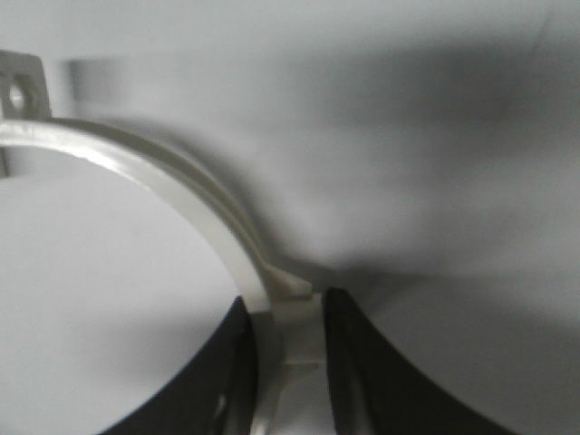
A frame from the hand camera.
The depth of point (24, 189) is 13.2 cm.
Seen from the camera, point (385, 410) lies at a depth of 6.5 cm.
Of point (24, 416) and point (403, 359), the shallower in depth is point (403, 359).
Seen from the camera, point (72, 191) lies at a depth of 13.0 cm.
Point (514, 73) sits 11.1 cm from the camera.
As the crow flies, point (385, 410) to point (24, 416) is 13.4 cm.
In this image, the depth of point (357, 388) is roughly 7.2 cm.
